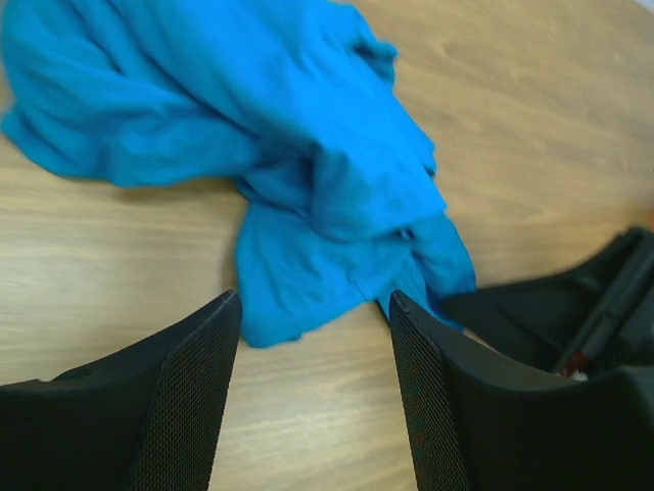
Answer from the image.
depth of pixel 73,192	198 mm
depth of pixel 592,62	512 mm
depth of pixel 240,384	224 mm
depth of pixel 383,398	271 mm
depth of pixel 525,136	407 mm
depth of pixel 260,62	180 mm
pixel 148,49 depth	178 mm
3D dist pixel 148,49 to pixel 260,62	50 mm
